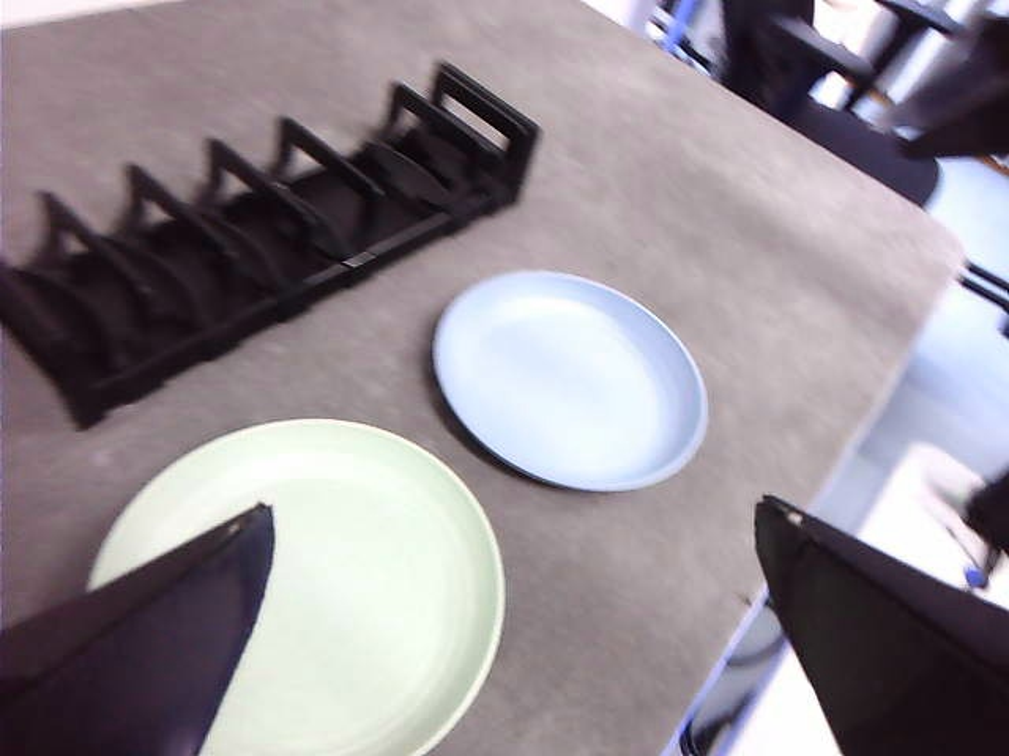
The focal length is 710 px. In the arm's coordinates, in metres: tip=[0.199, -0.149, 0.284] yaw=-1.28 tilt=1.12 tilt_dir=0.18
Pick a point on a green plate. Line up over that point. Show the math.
Green plate: at (317, 585)
Where the gripper would land: below the image
Error right in the image ≈ -0.053 m
Error up in the image ≈ 0.120 m
Image right, in the arm's axes = (cos(yaw), sin(yaw)) = (cos(-1.28), sin(-1.28)) = (0.287, -0.958)
Image up, in the arm's axes = (-sin(yaw), cos(yaw)) = (0.958, 0.287)
Move = error right × image right + error up × image up = -0.053 × (0.287, -0.958) + 0.120 × (0.958, 0.287) = (0.100, 0.085) m
New position = tip + move = (0.199, -0.149) + (0.100, 0.085) = (0.299, -0.064) m
Length of the move = √(0.100² + 0.085²) = 0.131 m
Lined up already (within 0.02 m)? 0.131 ≥ 0.02, so no
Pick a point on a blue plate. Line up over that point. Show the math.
Blue plate: at (568, 380)
Where the gripper would land: below the image
Error right in the image ≈ 0.098 m
Error up in the image ≈ 0.299 m
Image right, in the arm's axes = (cos(yaw), sin(yaw)) = (cos(-1.28), sin(-1.28)) = (0.287, -0.958)
Image up, in the arm's axes = (-sin(yaw), cos(yaw)) = (0.958, 0.287)
Move = error right × image right + error up × image up = 0.098 × (0.287, -0.958) + 0.299 × (0.958, 0.287) = (0.315, -0.008) m
New position = tip + move = (0.199, -0.149) + (0.315, -0.008) = (0.514, -0.157) m
Length of the move = √(0.315² + (-0.008)²) = 0.315 m
Lined up already (within 0.02 m)? 0.315 ≥ 0.02, so no
